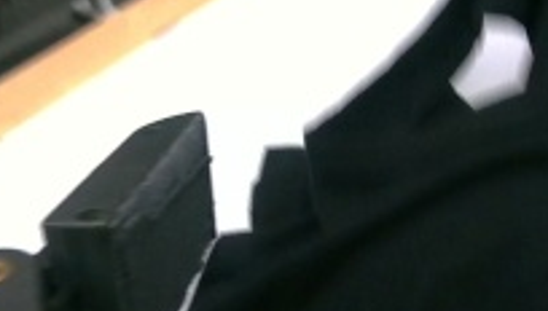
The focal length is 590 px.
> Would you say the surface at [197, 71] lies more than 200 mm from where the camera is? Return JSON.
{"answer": true}
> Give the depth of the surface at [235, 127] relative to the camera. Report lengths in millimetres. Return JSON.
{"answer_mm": 339}
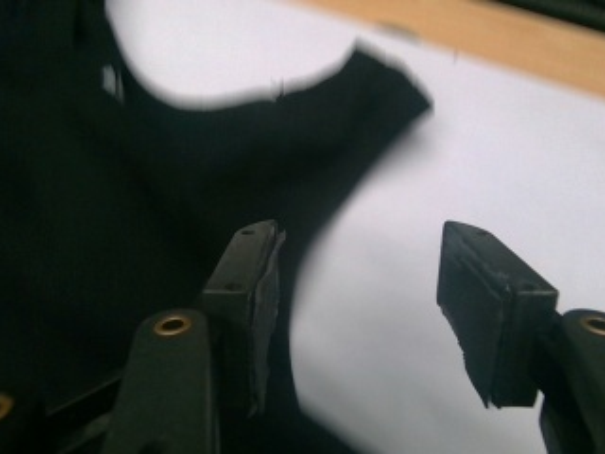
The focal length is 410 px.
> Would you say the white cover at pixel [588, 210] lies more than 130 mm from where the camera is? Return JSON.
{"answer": true}
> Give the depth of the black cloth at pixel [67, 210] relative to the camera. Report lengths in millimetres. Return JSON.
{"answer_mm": 162}
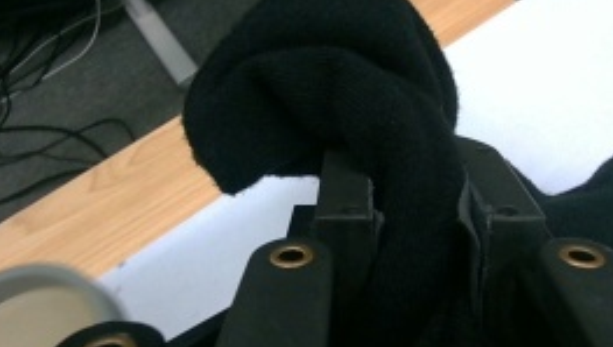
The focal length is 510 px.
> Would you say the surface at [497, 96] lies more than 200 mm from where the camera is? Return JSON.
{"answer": true}
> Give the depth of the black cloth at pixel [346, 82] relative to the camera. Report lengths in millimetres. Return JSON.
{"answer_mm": 102}
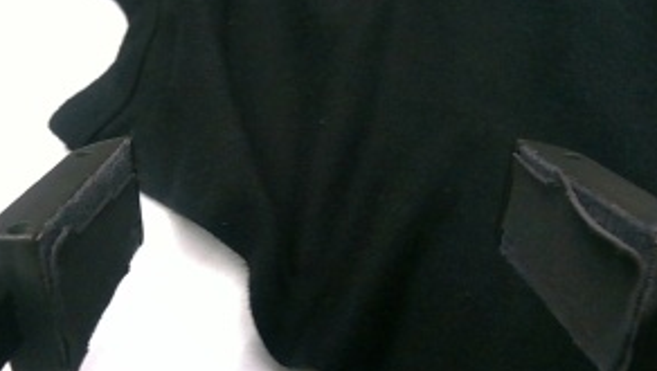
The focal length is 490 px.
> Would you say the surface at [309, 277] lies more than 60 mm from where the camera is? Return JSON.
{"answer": true}
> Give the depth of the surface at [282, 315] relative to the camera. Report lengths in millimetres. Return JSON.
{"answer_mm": 126}
